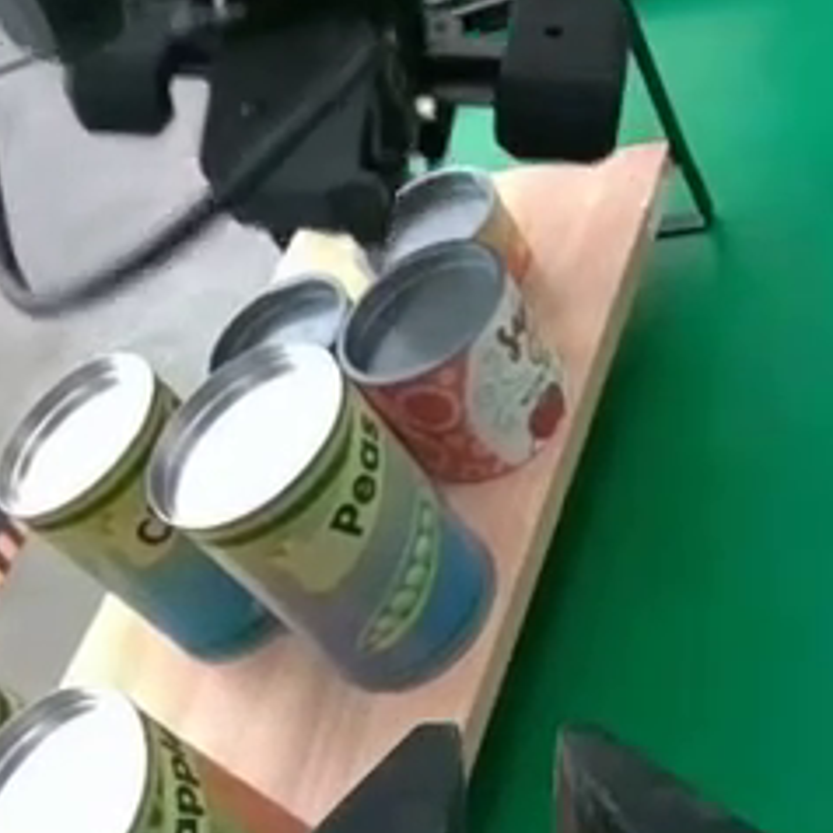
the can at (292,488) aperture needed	6 cm.
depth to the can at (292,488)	30 cm.
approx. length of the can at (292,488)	11 cm.
